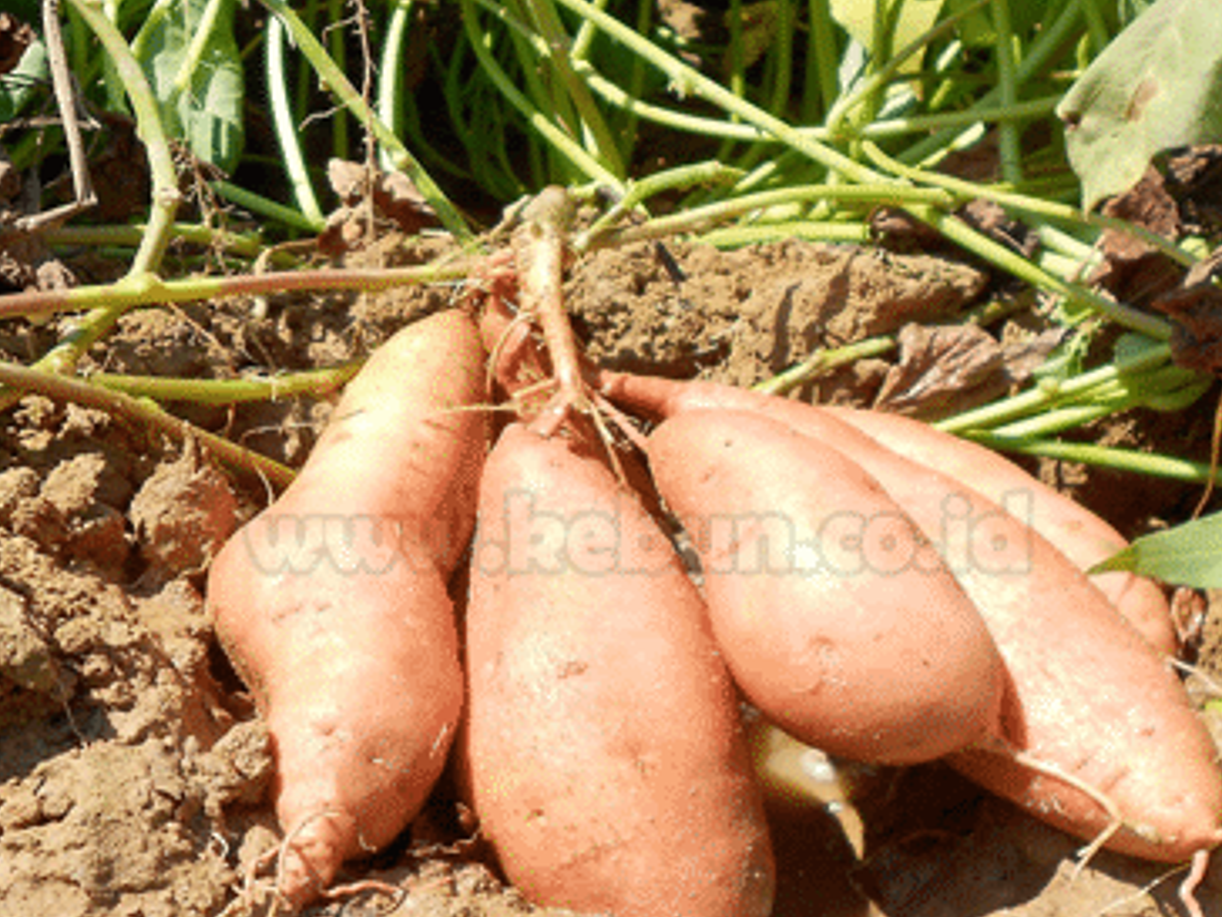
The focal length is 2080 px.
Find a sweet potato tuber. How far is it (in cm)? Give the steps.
Position in the image: (1052, 656)
Endpoints: (609, 374), (1220, 838)
Apparent size = √((1220 − 609)² + (838 − 374)²) = 767 px
Actual size ≈ 19.1 cm
Depth = focal length × actual size / apparent size = 2080 × 19.1 / 767 = 51.8 cm
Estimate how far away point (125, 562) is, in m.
0.536
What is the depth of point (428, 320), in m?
0.593
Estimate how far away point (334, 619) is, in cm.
51.6
